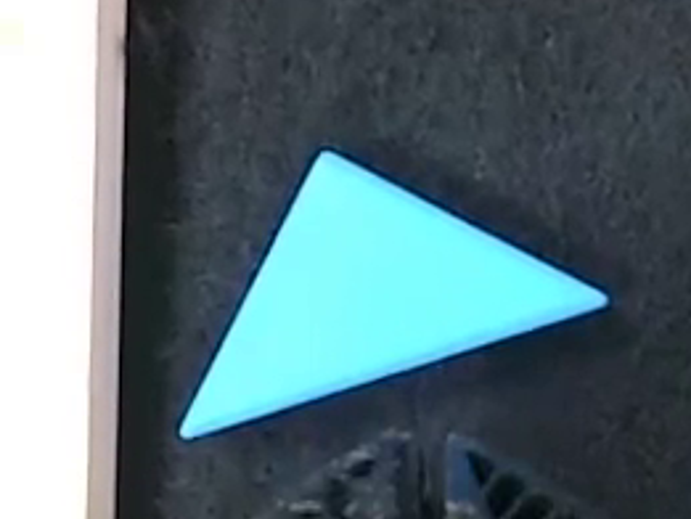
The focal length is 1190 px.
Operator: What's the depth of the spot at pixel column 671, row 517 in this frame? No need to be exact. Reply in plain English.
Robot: 130 mm from the camera.
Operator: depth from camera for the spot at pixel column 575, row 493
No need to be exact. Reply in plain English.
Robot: About 132 mm from the camera.
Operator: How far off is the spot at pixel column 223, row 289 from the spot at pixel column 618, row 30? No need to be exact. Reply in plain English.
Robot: Estimated: 53 mm.
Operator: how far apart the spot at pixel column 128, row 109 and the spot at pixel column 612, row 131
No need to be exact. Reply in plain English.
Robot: approx 54 mm
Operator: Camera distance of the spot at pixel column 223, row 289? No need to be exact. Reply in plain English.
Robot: It's about 138 mm away.
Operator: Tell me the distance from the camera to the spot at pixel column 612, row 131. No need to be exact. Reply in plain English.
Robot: 131 mm, roughly.
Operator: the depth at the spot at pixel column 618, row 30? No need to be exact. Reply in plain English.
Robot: It's about 131 mm away.
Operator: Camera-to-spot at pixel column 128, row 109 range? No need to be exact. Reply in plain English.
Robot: Roughly 140 mm from the viewpoint.
